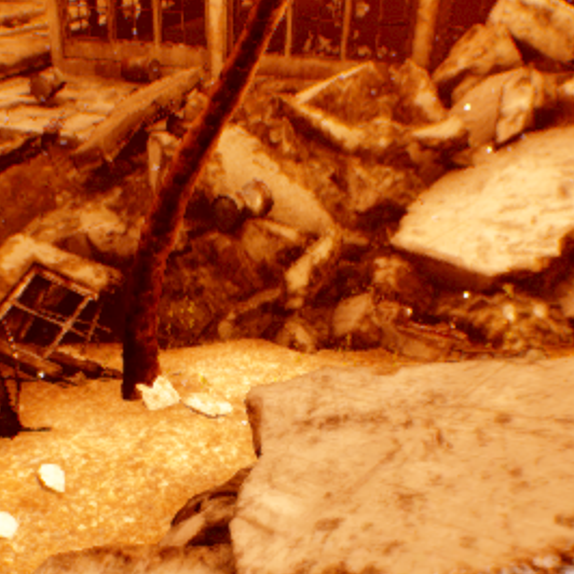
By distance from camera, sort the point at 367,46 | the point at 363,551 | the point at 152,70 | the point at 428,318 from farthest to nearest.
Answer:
1. the point at 367,46
2. the point at 152,70
3. the point at 428,318
4. the point at 363,551

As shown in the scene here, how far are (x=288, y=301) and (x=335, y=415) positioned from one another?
515 centimetres

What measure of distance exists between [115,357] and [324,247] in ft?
10.7

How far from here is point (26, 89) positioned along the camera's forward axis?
18713 millimetres

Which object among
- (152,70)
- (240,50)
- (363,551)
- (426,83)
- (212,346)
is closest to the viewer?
(363,551)

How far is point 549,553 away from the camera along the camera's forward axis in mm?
3076

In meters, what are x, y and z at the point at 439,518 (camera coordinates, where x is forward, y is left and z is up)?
(3.45, -0.78, -1.19)

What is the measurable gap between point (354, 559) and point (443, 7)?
15550 mm

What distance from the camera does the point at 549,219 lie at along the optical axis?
10.3 m

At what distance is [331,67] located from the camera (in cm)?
1816

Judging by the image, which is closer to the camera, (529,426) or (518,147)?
(529,426)

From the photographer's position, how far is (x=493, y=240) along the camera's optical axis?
10.2 meters

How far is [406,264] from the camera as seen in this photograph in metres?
10.6

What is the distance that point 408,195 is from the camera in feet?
38.6

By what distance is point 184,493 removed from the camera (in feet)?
19.7

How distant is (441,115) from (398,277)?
3.60 meters

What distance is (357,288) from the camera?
406 inches

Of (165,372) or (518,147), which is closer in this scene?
(165,372)

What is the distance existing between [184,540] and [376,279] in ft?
21.8

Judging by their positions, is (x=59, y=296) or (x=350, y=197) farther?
(x=350, y=197)

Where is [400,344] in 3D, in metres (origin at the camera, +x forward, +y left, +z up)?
(9.34, -1.47, -0.81)

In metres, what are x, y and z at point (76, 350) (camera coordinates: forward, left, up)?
(8.54, 2.66, -0.81)

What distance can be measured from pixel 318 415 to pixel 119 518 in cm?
218
